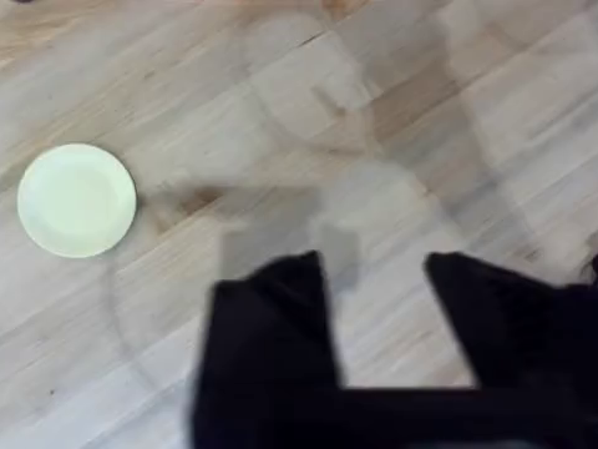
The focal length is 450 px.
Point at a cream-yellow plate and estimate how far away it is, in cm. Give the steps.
Position in the image: (76, 197)
Endpoints: (18, 200), (136, 200)
Size in pixels = 136 − 18 = 118 px
Physical size ≈ 11.7 cm
Depth = focal length × physical size / size in pixels = 450 × 11.7 / 118 = 44.6 cm
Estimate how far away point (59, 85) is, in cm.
46.4
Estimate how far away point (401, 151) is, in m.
0.50
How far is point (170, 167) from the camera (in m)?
0.47
